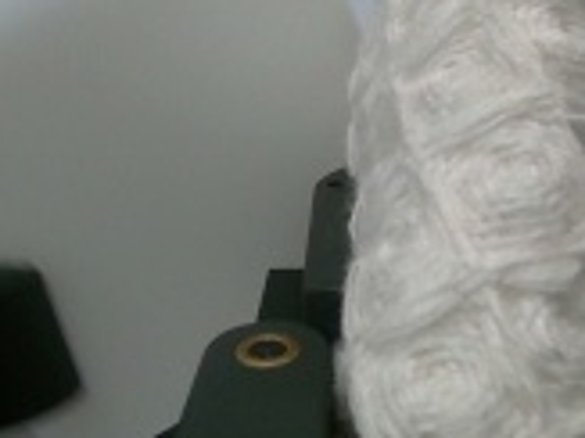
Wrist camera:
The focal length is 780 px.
[request] Quick one: point x=421, y=436 or point x=235, y=310, which is farther out from the camera? Reply in plain English.
[reply] Of point x=235, y=310 and point x=421, y=436, the camera is farther from point x=235, y=310.
[request] How far is point x=507, y=116 from where the picture was taken, in cm? Reply in plain English.
[reply] Judging by eye, point x=507, y=116 is 6.7 cm from the camera.
[request] How far into the scene is the cloth at x=554, y=166, counting from the camera, in cm? Reply in plain English.
[reply] The z-distance from the camera to the cloth at x=554, y=166 is 6.4 cm.
[request] Depth estimate for point x=206, y=414, please. Use cm. Reply in plain English.
[reply] The distance from the camera to point x=206, y=414 comes out to 6.7 cm.
[request] Estimate how far from the lens point x=217, y=421 is. Use cm. Reply in plain English.
[reply] The z-distance from the camera to point x=217, y=421 is 6.6 cm.
[request] Need depth of point x=231, y=429 from the camera. Use cm. Reply in plain English.
[reply] The distance between the lens and point x=231, y=429 is 6.5 cm.
